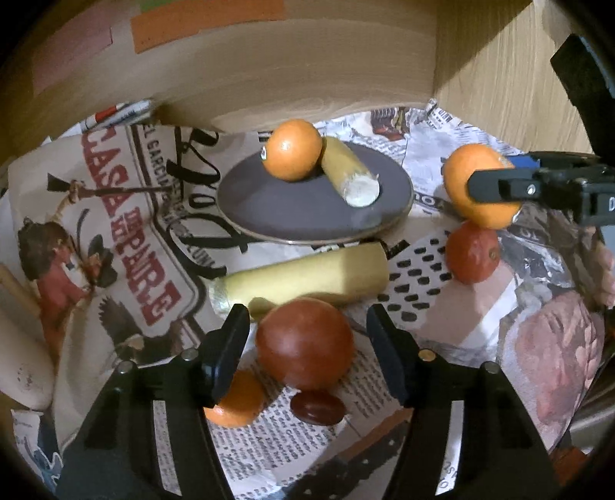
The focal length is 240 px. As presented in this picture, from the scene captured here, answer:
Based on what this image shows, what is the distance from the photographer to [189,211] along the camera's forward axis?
9.55 inches

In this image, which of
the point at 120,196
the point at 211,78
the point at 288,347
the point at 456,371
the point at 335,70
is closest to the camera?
the point at 456,371

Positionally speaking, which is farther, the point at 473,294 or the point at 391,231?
the point at 391,231

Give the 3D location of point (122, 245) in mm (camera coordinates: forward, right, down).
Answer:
(191, -192, -3)

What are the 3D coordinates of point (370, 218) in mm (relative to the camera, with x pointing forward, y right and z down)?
(197, 54, -26)

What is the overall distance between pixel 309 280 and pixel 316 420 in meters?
0.076

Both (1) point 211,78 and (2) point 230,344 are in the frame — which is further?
(1) point 211,78

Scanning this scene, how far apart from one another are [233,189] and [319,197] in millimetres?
89

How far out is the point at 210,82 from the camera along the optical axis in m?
0.241

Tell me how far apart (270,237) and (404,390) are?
0.132 meters

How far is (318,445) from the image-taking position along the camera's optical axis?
89 millimetres

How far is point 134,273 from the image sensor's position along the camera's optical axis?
17.5 centimetres

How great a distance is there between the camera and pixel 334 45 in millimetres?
262

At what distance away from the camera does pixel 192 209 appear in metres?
0.245

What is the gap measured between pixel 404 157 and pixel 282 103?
0.644ft

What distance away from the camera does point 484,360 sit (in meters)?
0.109

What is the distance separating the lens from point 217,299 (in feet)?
0.424
